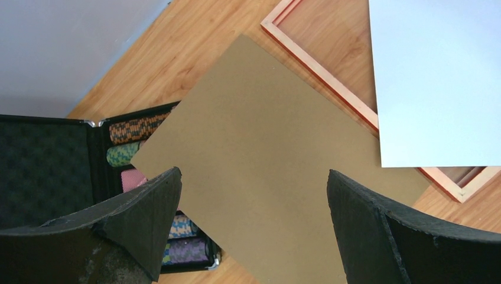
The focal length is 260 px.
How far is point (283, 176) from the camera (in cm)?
42.6
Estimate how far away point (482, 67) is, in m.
0.399
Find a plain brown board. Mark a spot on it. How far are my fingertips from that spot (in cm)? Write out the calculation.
Where the fingertips would meet: pixel (252, 174), depth ≈ 14.9 cm
Plain brown board: pixel (254, 136), depth ≈ 43.7 cm
Ahead = object depth − fingertip depth = 43.7 − 14.9 = 28.8 cm
Right of the fingertips ≈ 0.1 cm
Down from the fingertips ≈ -3.1 cm
Distance = √(ahead² + right² + down²) = √(28.8² + 0.1² + (-3.1)²) = 29.0 cm
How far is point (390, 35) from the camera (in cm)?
43.1
